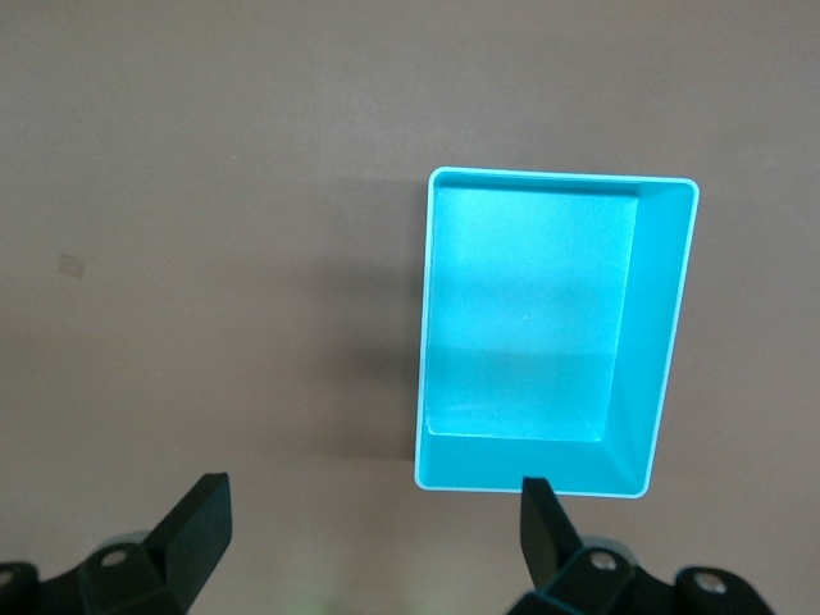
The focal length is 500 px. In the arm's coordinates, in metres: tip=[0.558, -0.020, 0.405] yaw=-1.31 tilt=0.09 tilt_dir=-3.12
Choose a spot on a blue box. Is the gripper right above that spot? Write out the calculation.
Blue box: pixel (556, 269)
Where the gripper would land: (407, 290)
Gap right in the picture ≈ 0.169 m
Gap up in the picture ≈ 0.021 m
Picture right, in the arm's axes = (cos(yaw), sin(yaw)) = (cos(-1.31), sin(-1.31)) = (0.258, -0.966)
Picture up, in the arm's axes = (-sin(yaw), cos(yaw)) = (0.966, 0.258)
Move = gap right × picture right + gap up × picture up = 0.169 × (0.258, -0.966) + 0.021 × (0.966, 0.258) = (0.064, -0.158) m
Target = tip + move = (0.558, -0.020) + (0.064, -0.158) = (0.622, -0.178) m
Length of the move = √(0.064² + (-0.158)²) = 0.170 m
Lined up (within 0.02 m)? 0.170 ≥ 0.02, so no
